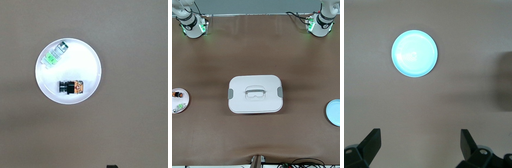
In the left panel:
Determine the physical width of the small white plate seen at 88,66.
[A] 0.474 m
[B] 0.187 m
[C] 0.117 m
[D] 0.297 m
B
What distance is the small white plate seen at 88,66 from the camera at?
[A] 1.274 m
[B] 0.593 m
B
